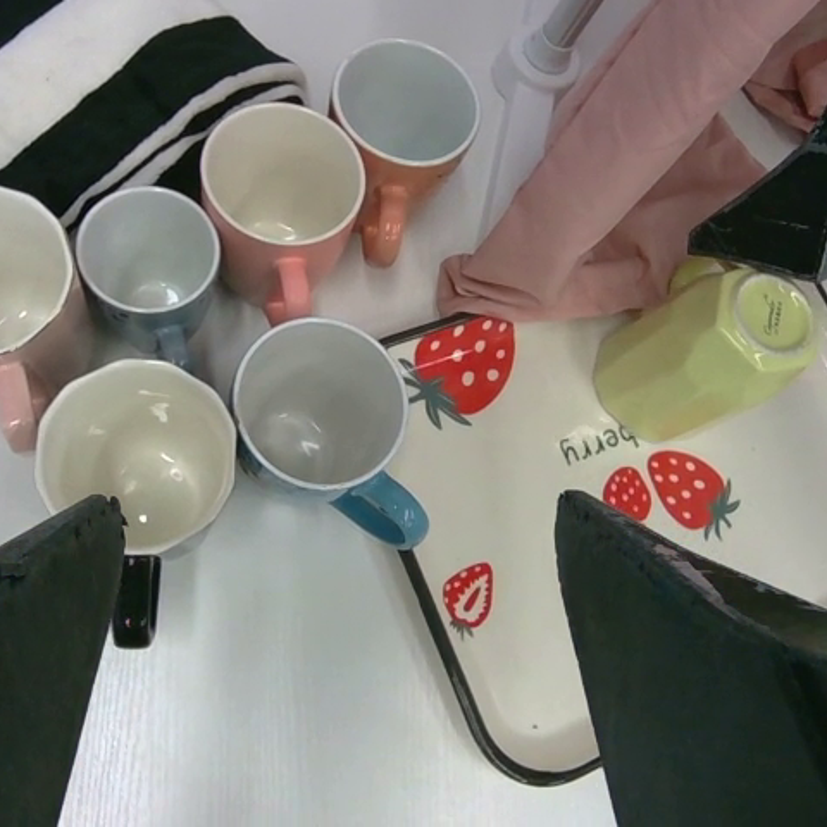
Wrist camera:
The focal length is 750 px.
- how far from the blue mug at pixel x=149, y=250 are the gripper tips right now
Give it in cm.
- 29.3cm
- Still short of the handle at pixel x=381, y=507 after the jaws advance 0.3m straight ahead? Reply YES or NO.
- NO
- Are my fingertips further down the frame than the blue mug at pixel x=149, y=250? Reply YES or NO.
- YES
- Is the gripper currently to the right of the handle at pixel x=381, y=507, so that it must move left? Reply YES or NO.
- NO
